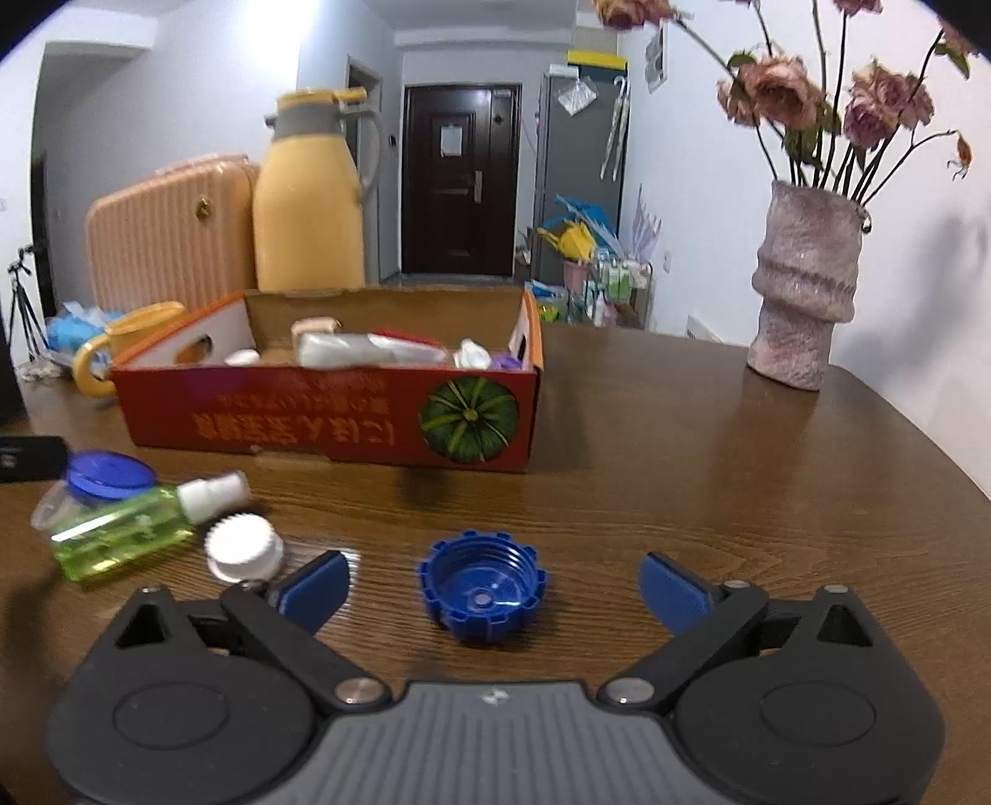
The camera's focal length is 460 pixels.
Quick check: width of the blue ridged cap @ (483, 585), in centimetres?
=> Around 5.2 centimetres.
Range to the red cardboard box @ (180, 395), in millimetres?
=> Around 265 millimetres.
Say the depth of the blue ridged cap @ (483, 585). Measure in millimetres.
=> Around 196 millimetres.
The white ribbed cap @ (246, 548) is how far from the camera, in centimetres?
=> Around 19.5 centimetres.
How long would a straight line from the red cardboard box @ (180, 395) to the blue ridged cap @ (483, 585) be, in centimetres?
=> Around 24.5 centimetres.
